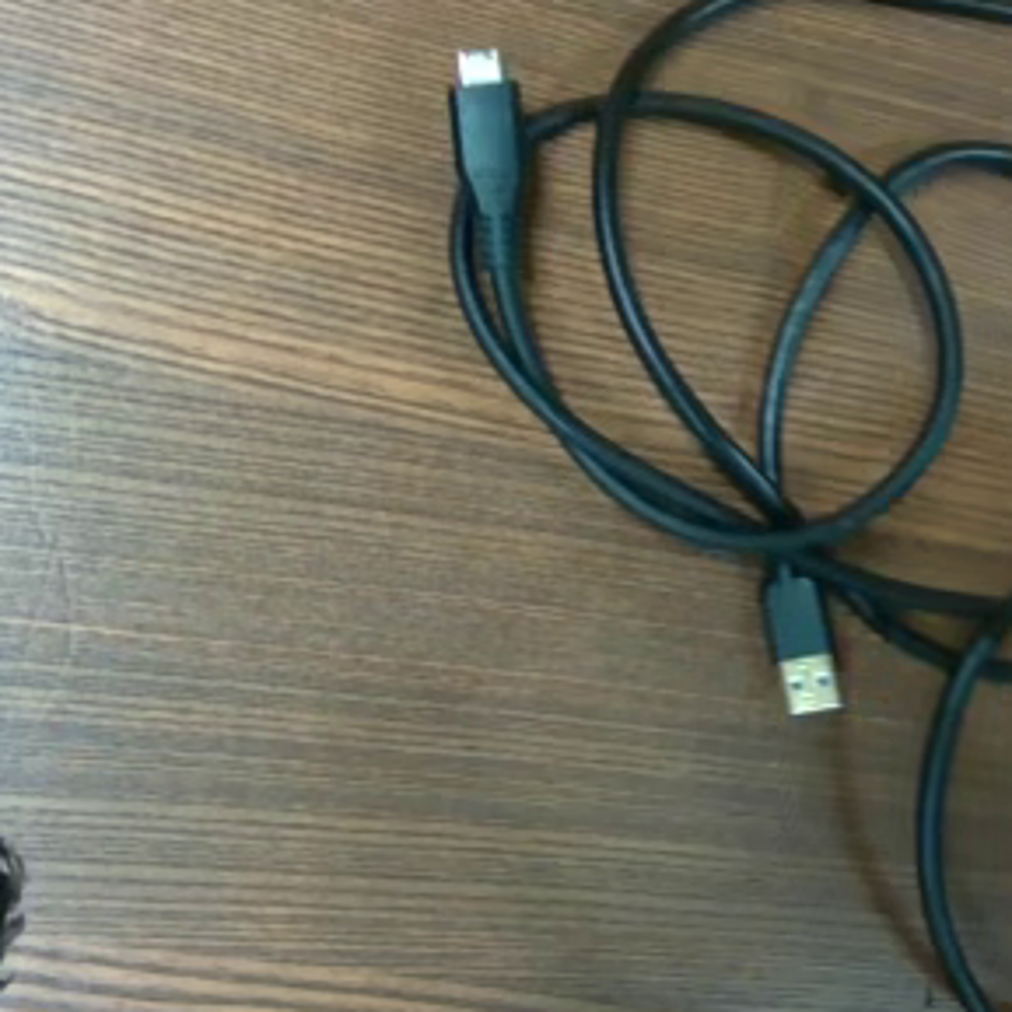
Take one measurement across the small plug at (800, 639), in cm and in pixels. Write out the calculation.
True span ≈ 3.3 cm
Edge pixels: (787, 570), (815, 711)
Span in the image = √((815 − 787)² + (711 − 570)²) = 144 px
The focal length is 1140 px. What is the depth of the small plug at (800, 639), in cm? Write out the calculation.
Depth = focal length × true span / span in the image = 1140 × 3.3 / 144 = 26.1 cm
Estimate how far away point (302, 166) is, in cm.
24.5
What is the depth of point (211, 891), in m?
0.236
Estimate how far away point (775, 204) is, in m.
0.271
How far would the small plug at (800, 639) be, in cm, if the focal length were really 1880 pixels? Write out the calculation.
Depth = focal length × true span / span in the image = 1880 × 3.3 / 144 = 43.1 cm
